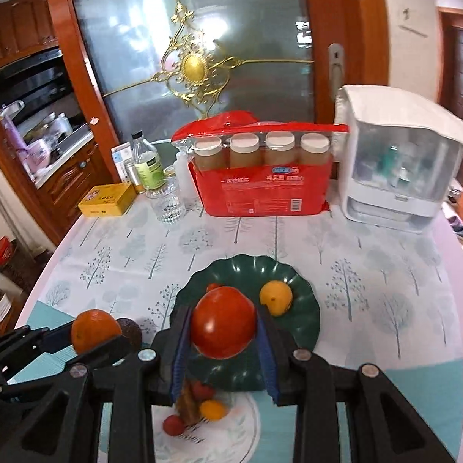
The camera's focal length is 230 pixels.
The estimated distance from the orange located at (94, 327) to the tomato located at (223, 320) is 0.103 metres.
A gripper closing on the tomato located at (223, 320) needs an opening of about 0.033 metres.
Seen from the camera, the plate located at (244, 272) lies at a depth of 0.423 metres.
